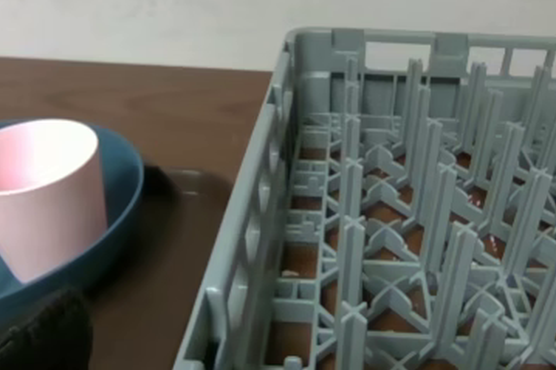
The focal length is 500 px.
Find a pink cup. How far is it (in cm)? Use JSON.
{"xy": [27, 171], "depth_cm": 31.0}
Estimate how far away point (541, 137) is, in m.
0.445
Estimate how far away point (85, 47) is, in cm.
61.6
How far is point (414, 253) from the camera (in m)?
0.350
